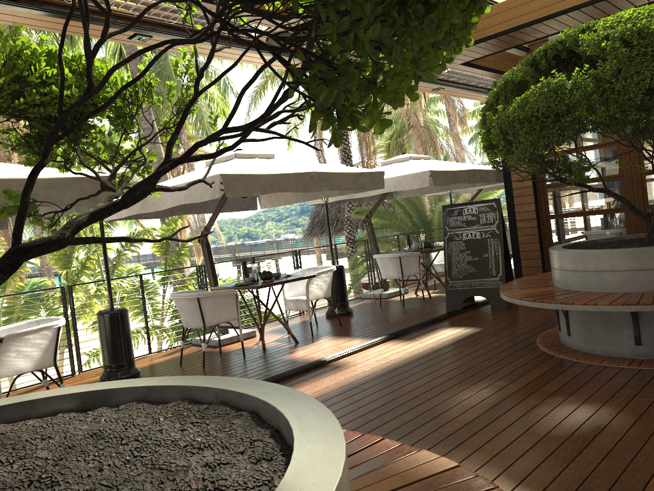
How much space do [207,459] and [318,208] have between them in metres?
25.9

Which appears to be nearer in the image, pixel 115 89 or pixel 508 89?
pixel 115 89

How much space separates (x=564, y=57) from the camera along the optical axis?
4.66m

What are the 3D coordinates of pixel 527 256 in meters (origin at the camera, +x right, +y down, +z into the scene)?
(2.98, 0.33, 8.44)

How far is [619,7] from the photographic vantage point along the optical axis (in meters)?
5.23

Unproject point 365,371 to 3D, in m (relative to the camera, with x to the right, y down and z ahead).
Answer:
(0.33, 1.19, 4.92)

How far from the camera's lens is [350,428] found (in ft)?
11.8

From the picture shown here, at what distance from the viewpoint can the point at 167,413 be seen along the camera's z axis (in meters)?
1.59

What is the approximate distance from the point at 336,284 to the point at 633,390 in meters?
4.74

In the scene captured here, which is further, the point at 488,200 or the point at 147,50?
the point at 488,200

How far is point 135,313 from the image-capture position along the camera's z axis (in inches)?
500

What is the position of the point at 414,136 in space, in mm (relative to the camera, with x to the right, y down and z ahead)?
(3009, -3361, 19405)

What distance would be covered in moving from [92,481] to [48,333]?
3982mm

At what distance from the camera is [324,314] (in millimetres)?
8472

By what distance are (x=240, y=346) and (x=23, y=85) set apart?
16.5ft

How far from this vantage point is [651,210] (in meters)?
4.66

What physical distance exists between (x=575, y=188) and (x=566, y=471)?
6093 millimetres

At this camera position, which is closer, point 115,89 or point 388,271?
point 115,89

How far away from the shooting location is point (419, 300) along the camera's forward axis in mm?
8733

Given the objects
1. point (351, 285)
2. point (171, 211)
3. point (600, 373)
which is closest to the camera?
point (600, 373)

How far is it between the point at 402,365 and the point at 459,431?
166 centimetres

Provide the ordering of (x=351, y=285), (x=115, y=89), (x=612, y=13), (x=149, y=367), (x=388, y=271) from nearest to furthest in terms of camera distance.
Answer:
(x=115, y=89)
(x=612, y=13)
(x=149, y=367)
(x=388, y=271)
(x=351, y=285)

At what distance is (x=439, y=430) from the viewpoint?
3381 mm
